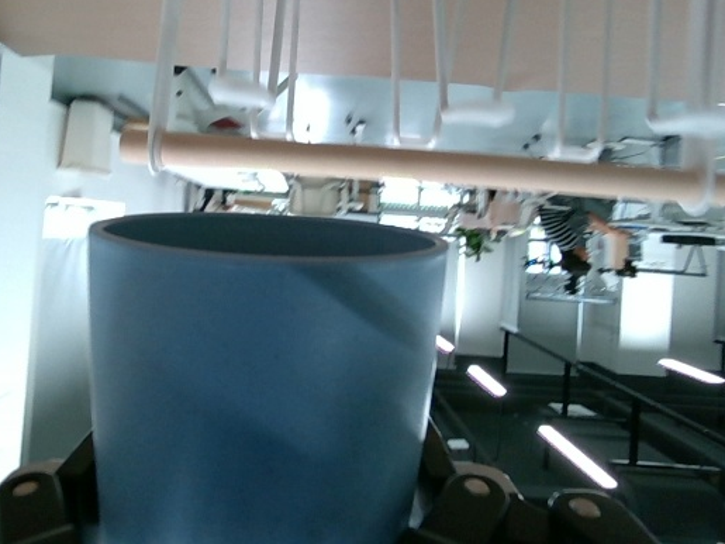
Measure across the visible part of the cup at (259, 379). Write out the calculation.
True span ~ 7.0 cm
Endpoints: (90, 379), (432, 379)
Apparent span = 432 - 90 = 342 px
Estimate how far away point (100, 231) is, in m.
0.11
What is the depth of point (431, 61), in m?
0.61
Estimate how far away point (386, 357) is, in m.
0.10
